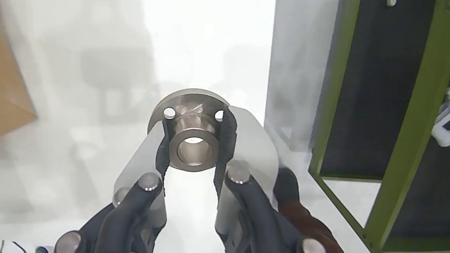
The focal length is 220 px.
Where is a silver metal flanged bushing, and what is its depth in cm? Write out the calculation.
Position in the image: (193, 114)
Edges: (177, 168), (193, 89)
Apparent size = √((193 - 177)² + (168 - 89)²) = 81 px
Physical size ≈ 5.1 cm
Depth = focal length × physical size / apparent size = 220 × 5.1 / 81 = 13.9 cm
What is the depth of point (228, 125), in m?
0.124
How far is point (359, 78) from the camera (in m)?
0.654
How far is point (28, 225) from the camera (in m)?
0.319
